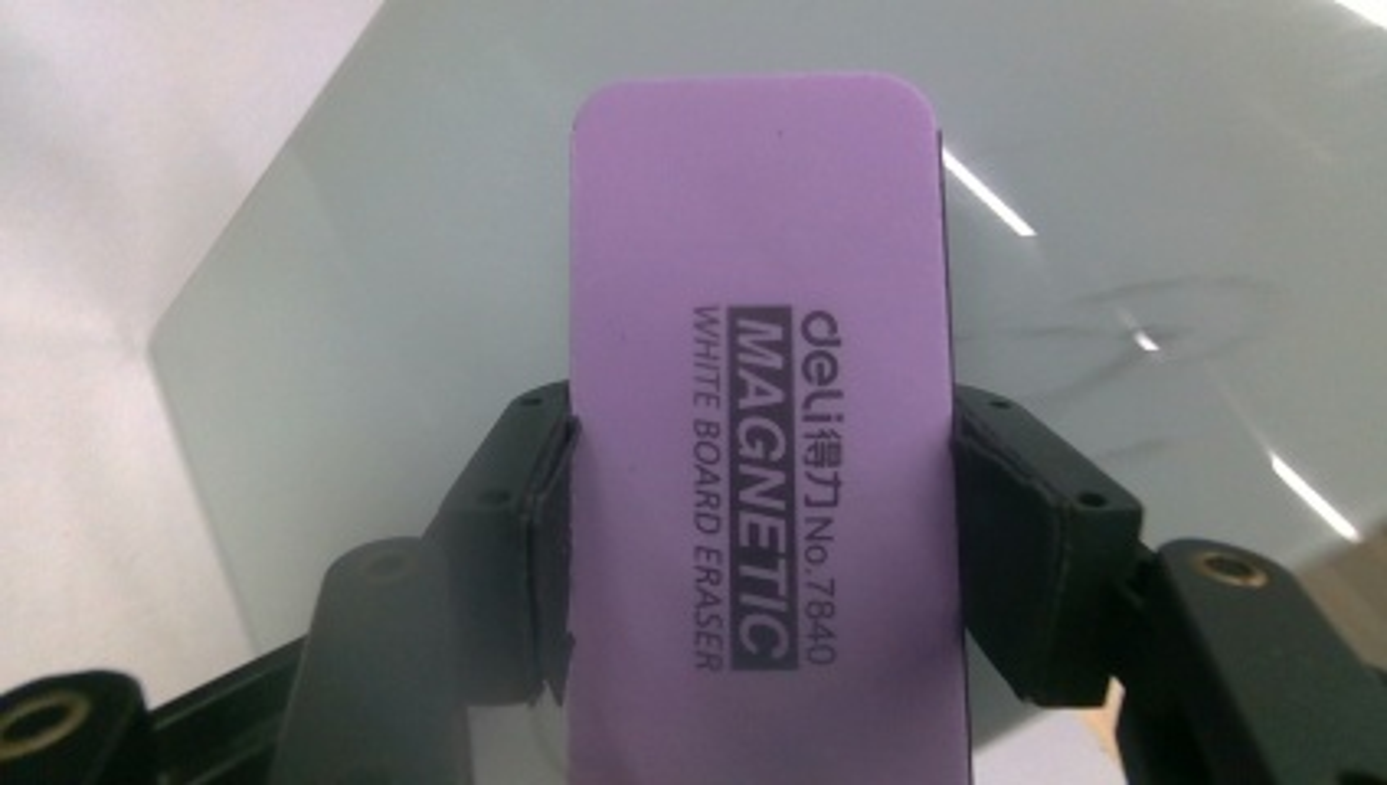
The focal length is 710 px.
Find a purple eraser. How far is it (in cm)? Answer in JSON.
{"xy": [767, 626], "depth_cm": 8.5}
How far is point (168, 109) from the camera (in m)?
0.300
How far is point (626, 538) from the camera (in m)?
0.088
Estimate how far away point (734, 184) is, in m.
0.088
